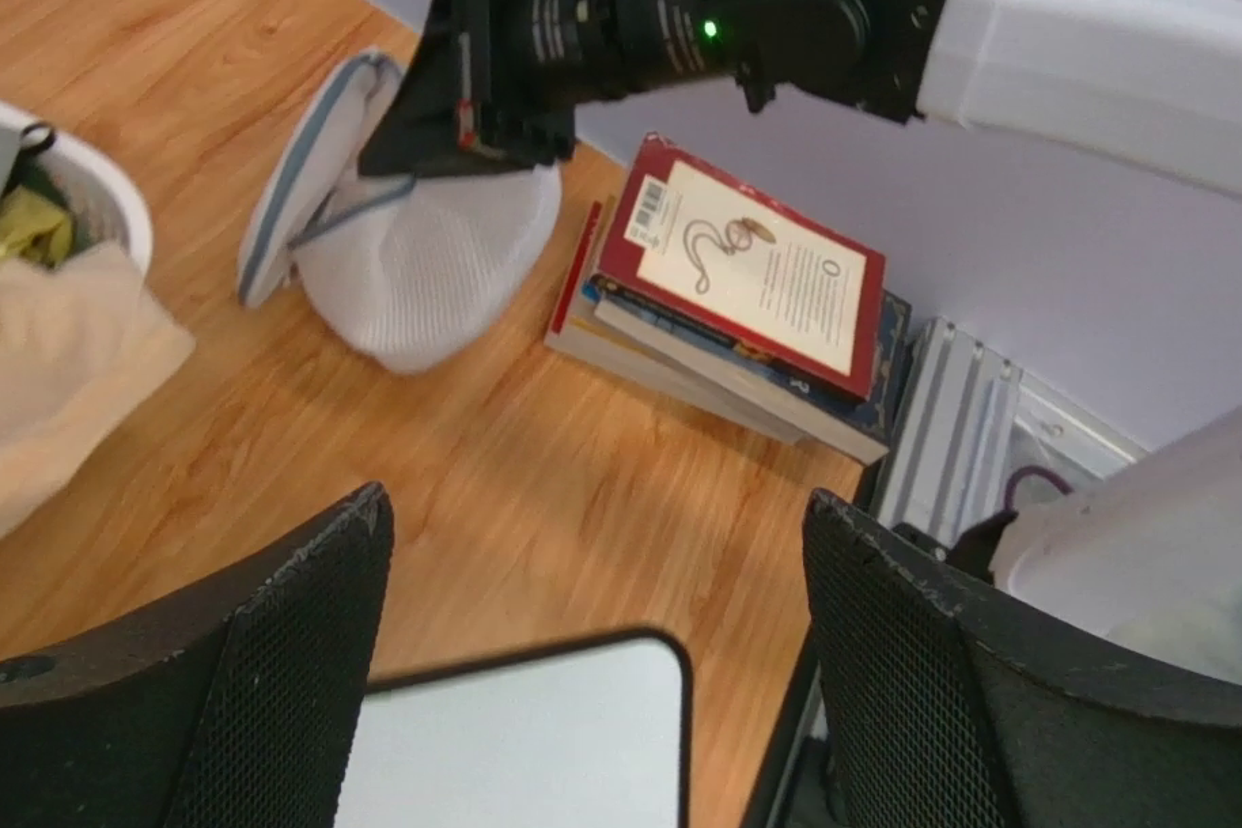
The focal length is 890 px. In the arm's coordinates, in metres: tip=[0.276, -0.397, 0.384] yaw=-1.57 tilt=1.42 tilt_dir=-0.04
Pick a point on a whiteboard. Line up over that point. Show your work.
Whiteboard: pixel (517, 774)
Spot straight below the gripper: (430, 718)
Offset right in the picture ≈ 0.036 m
Offset up in the picture ≈ -0.013 m
Picture right, in the arm's axes = (cos(yaw), sin(yaw)) = (cos(-1.57), sin(-1.57)) = (0.001, -1.000)
Picture up, in the arm's axes = (-sin(yaw), cos(yaw)) = (1.000, 0.001)
Move = offset right × picture right + offset up × picture up = 0.036 × (0.001, -1.000) + (-0.013) × (1.000, 0.001) = (-0.013, -0.036) m
New position = tip + move = (0.276, -0.397) + (-0.013, -0.036) = (0.263, -0.433) m
Length of the move = √((-0.013)² + (-0.036)²) = 0.038 m
Lined up before moving (within 0.02 m)? 0.038 ≥ 0.02, so no
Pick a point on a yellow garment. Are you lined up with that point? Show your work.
Yellow garment: pixel (27, 233)
Spot straight below the gripper: (430, 718)
Offset right in the picture ≈ -0.210 m
Offset up in the picture ≈ 0.225 m
Picture right, in the arm's axes = (cos(yaw), sin(yaw)) = (cos(-1.57), sin(-1.57)) = (0.001, -1.000)
Picture up, in the arm's axes = (-sin(yaw), cos(yaw)) = (1.000, 0.001)
Move = offset right × picture right + offset up × picture up = -0.210 × (0.001, -1.000) + 0.225 × (1.000, 0.001) = (0.225, 0.210) m
New position = tip + move = (0.276, -0.397) + (0.225, 0.210) = (0.501, -0.187) m
Length of the move = √(0.225² + 0.210²) = 0.308 m
Lined up (within 0.02 m)? 0.308 ≥ 0.02, so no
